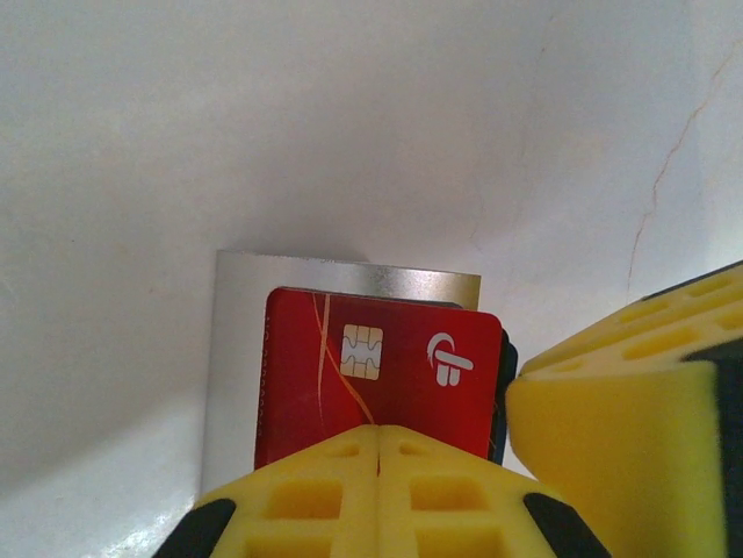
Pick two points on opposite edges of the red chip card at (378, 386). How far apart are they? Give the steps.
Real span ~ 4.7 cm
Edges: (261, 377), (495, 395)
Span in the image = sqrt((495 - 261)**2 + (395 - 377)**2) = 235 px
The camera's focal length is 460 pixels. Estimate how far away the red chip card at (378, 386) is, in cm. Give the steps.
Distance = focal length * real span / span in the image = 460 * 4.7 / 235 = 9.2 cm
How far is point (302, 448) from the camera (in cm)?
9.3
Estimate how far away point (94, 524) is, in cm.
10.1
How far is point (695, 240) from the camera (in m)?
0.23
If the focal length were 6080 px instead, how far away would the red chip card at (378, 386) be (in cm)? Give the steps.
Distance = focal length * real span / span in the image = 6080 * 4.7 / 235 = 121.6 cm
